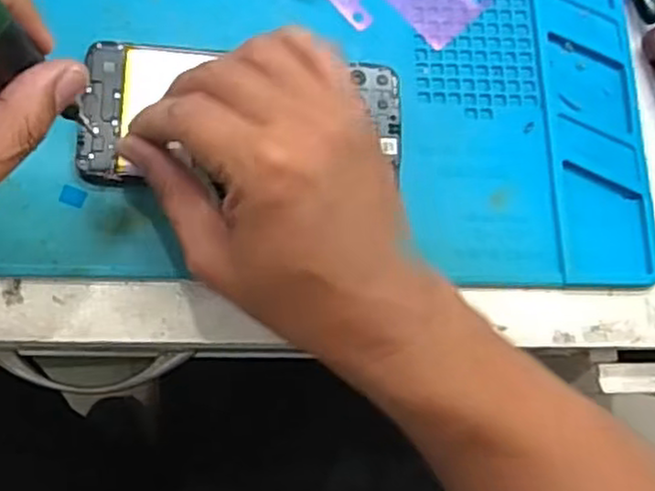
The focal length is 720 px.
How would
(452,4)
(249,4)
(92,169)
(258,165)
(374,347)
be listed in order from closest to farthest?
(258,165) < (374,347) < (92,169) < (249,4) < (452,4)

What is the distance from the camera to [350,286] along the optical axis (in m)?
0.278

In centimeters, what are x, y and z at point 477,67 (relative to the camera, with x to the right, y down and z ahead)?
(7.6, -9.6, 40.7)

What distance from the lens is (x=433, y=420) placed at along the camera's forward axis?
0.313 meters

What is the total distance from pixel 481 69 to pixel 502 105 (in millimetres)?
22

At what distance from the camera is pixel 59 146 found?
334mm

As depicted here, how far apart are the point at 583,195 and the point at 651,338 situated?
7.8 centimetres

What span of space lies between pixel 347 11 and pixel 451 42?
0.192 feet

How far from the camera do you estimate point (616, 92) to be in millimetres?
423

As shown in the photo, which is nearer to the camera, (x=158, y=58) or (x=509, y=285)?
(x=158, y=58)

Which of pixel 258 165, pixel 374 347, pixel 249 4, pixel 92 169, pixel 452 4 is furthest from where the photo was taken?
pixel 452 4

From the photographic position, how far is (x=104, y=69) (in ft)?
1.109

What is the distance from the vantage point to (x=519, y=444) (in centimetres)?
31.9

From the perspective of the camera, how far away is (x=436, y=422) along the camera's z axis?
315mm

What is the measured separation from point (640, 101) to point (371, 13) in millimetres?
154

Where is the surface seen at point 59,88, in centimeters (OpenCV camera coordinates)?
(-9.5, -5.6, 24.0)

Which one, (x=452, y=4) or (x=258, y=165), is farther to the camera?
(x=452, y=4)

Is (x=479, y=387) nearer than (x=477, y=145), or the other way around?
(x=479, y=387)

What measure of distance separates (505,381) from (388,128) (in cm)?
13.5

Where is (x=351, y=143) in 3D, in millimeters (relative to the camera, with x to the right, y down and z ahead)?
(7, -39, 275)

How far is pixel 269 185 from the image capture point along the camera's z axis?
25.4 cm

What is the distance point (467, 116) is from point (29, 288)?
24.2cm

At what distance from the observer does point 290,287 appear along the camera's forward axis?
277 mm
